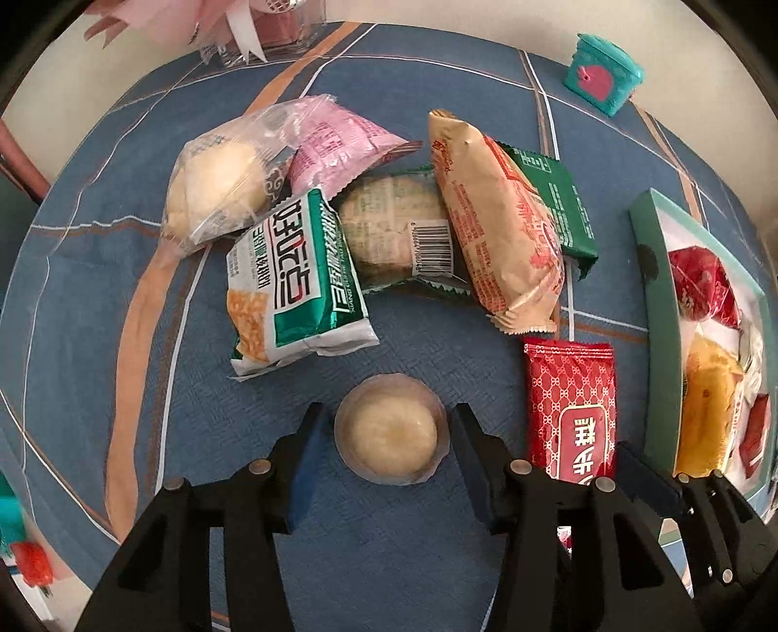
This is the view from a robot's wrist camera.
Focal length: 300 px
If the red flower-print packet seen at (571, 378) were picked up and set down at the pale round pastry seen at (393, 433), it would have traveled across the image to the left.
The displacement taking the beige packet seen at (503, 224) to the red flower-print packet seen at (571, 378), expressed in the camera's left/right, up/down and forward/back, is 5 centimeters to the right, 6 centimeters down and 2 centimeters forward.
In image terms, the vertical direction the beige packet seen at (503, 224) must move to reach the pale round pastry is down.
